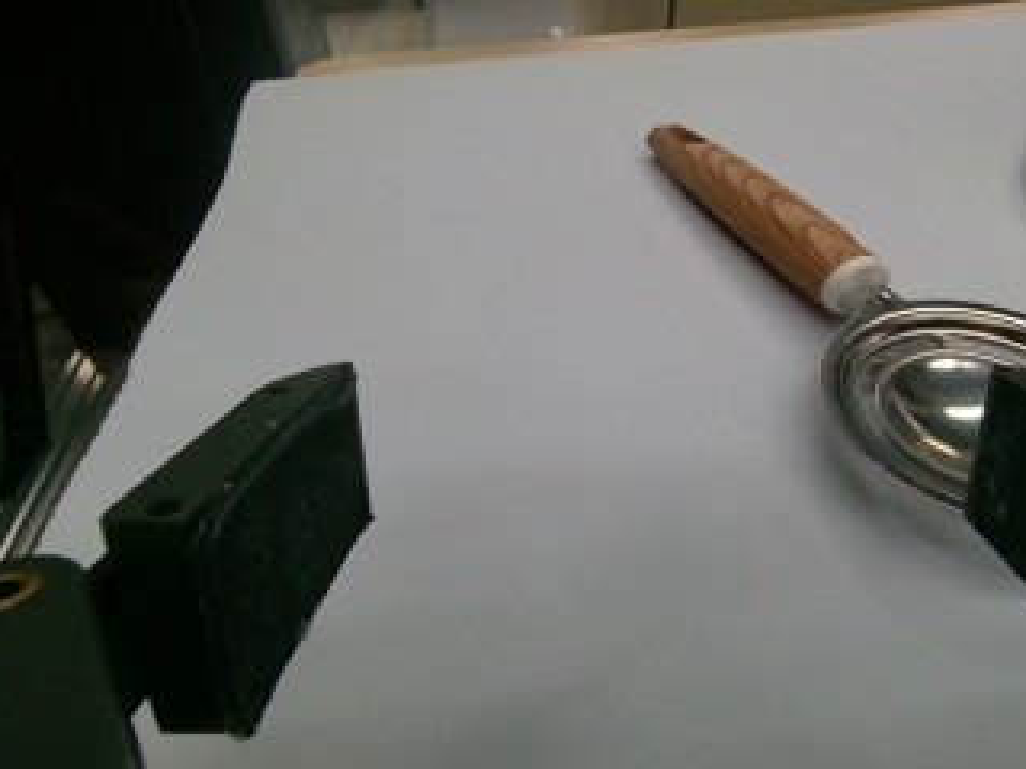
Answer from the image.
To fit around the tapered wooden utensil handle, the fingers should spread 2.0 centimetres.
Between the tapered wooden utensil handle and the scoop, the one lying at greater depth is the tapered wooden utensil handle.
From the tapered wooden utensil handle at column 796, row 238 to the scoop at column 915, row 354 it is 5.0 centimetres.
